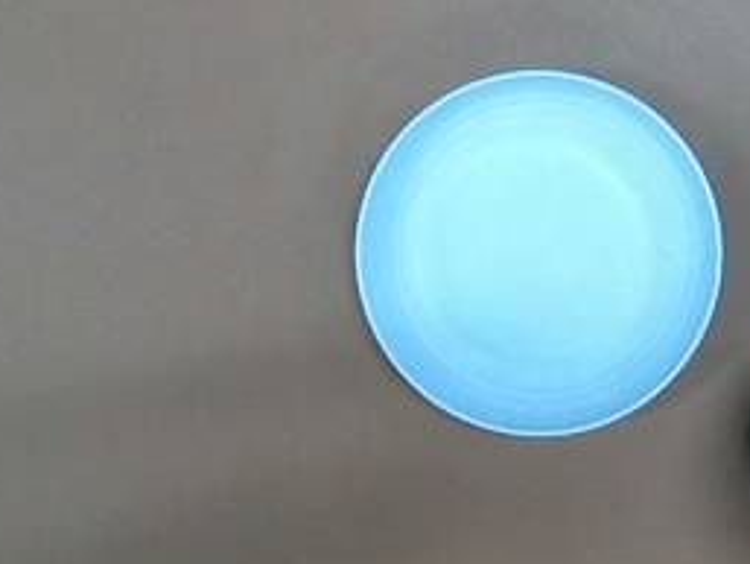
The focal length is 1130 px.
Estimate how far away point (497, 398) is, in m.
0.634
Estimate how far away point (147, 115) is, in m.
0.634
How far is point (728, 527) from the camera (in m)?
0.648
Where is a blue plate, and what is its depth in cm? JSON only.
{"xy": [538, 238], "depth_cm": 63.5}
